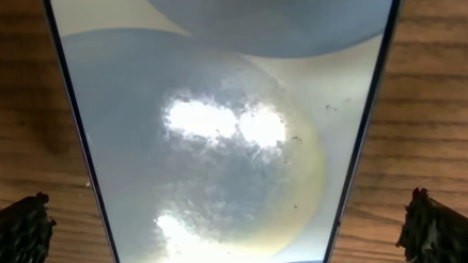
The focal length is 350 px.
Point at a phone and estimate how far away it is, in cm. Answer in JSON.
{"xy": [221, 45], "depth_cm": 7.8}
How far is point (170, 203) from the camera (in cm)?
10.6
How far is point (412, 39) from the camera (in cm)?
8.6
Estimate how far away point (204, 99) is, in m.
0.085
